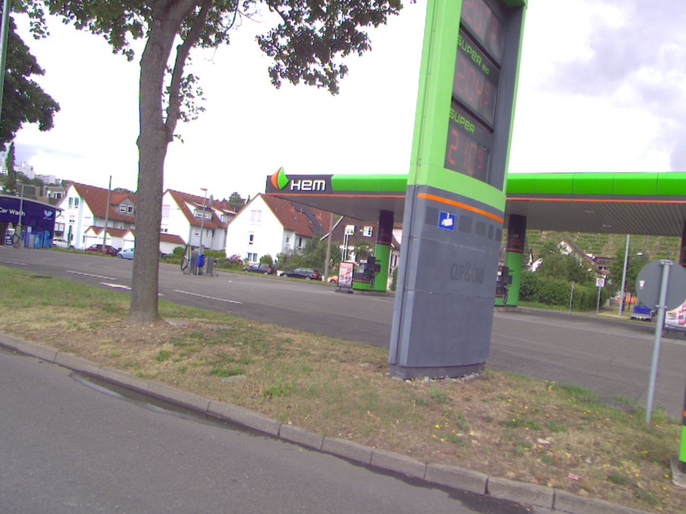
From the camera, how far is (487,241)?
7198mm

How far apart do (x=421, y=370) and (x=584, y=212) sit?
18.6 metres

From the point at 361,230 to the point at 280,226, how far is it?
63.0ft

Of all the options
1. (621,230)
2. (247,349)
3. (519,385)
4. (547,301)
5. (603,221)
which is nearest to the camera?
(519,385)

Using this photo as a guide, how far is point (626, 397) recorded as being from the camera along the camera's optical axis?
7.02m

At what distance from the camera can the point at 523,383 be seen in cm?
728

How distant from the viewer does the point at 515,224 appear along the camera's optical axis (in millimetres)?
25165

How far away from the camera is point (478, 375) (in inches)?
289

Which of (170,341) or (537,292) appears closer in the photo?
(170,341)

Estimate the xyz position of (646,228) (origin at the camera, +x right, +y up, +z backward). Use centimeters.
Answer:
(1416, 130, -2429)

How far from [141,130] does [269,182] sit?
2013 centimetres

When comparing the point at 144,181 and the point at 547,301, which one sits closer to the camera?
the point at 144,181

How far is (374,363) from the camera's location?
7.24 metres

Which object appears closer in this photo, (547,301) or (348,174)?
(348,174)

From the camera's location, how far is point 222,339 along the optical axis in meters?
8.37

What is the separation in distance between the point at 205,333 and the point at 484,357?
4391mm

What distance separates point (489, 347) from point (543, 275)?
6170 centimetres

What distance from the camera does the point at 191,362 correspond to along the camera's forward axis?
705 cm

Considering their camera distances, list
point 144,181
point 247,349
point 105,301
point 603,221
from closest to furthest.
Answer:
1. point 247,349
2. point 144,181
3. point 105,301
4. point 603,221

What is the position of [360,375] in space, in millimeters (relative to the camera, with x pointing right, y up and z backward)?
(219, -1384, -6476)

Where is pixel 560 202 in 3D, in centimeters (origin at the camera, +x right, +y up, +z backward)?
(845, 206, -2060)

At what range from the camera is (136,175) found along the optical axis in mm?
8896

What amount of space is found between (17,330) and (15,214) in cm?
4924
